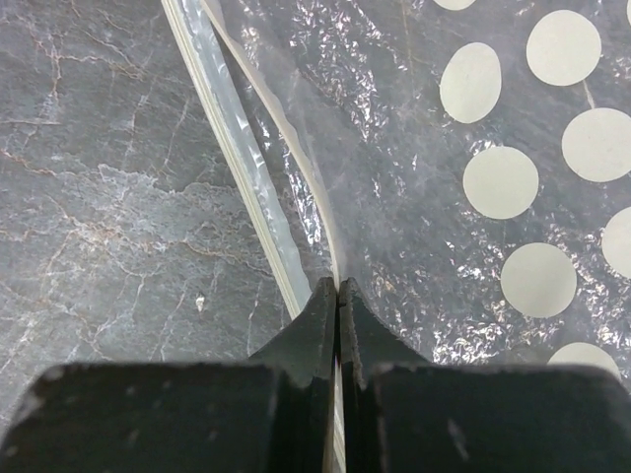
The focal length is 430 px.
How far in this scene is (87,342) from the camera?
15.4 cm

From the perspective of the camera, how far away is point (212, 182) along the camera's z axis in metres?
0.16

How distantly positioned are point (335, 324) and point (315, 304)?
0.01 meters

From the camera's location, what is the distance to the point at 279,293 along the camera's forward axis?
16.3 centimetres

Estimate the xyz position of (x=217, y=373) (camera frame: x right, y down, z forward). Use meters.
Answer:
(-0.008, 0.011, 0.034)

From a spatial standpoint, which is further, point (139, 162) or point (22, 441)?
point (139, 162)

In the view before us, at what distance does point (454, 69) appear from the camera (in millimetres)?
169

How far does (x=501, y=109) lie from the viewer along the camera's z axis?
16.8 centimetres

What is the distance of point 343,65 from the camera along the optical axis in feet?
0.55

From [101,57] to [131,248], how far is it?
0.232 feet

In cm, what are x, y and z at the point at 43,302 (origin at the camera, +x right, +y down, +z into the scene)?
(-9.4, 2.3, 15.3)

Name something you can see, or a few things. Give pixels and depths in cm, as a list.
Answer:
- white zipper [243, 168]: 16.3 cm

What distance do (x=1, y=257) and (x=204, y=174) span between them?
0.242 feet

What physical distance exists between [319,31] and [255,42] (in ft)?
0.08

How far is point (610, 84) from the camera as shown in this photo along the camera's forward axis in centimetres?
16.5

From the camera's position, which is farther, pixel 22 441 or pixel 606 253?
pixel 606 253

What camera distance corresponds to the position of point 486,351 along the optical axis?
16.8 cm
